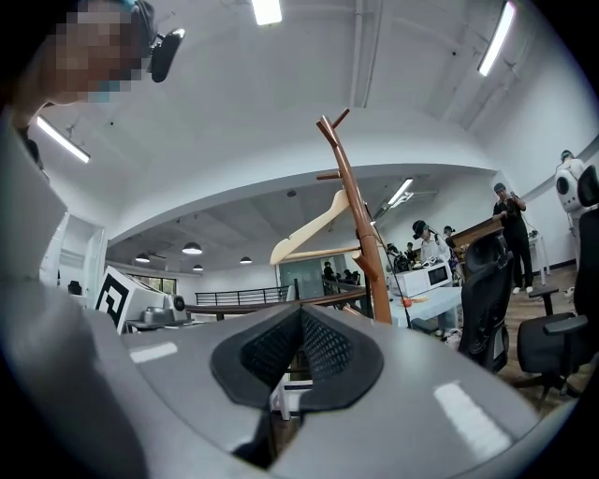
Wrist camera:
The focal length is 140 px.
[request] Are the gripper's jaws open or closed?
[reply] The gripper's jaws are partly open, with a gap between them.
[request] Find the distance between the brown wooden coat rack at x=360, y=224 and the camera. Use centimeters. Digits only.
[reply] 31
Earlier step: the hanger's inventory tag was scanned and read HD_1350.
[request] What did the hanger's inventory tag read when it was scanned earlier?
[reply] The hanger's inventory tag read HD_1350.
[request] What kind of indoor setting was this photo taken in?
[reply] A large office or lab space
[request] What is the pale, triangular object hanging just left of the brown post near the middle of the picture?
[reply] It is a wooden clothes hanger.
